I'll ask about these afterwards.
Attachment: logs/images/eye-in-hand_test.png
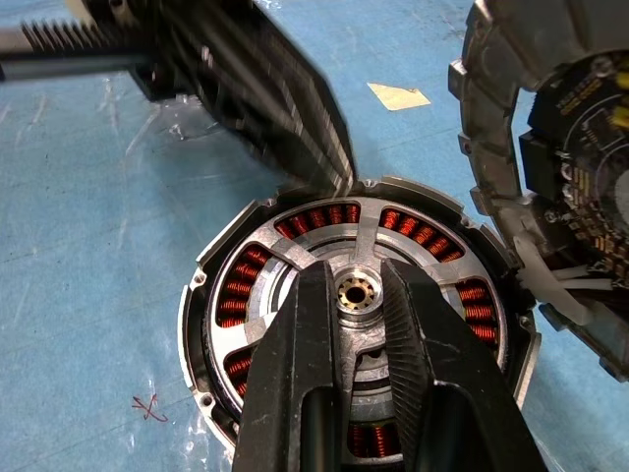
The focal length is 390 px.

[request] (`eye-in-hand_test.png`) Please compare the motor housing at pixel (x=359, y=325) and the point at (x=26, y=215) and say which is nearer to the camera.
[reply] the motor housing at pixel (x=359, y=325)
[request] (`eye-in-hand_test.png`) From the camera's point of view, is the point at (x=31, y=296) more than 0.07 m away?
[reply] yep
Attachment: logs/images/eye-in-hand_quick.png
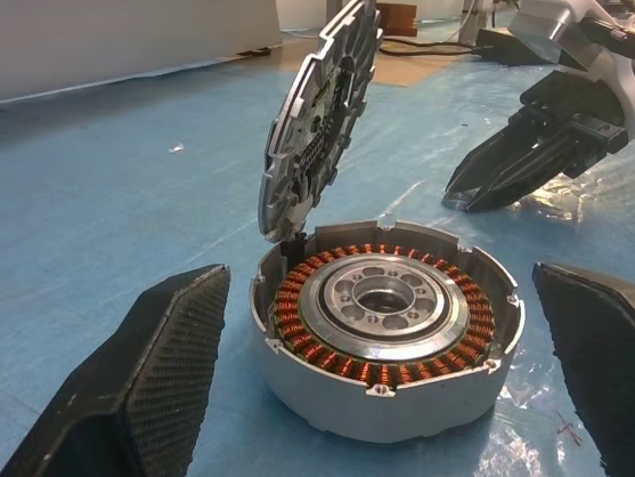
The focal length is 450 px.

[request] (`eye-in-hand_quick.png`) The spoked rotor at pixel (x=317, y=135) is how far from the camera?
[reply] 0.16 m
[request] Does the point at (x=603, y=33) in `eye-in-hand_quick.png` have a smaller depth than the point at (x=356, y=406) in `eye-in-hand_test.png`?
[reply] nope
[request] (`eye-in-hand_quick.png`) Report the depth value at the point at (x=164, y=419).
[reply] 0.07 m
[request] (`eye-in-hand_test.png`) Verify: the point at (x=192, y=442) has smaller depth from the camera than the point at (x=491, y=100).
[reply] nope
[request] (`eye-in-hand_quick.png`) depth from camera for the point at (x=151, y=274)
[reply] 0.22 m
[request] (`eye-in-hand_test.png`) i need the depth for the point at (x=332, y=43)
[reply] 0.25 m
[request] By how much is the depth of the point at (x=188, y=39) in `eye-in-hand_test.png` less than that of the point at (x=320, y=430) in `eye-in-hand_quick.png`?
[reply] 0.04 m
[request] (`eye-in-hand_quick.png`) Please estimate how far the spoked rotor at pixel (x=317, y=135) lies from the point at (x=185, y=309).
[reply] 0.10 m
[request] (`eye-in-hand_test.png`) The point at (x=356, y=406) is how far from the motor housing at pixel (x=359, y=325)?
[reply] 0.02 m
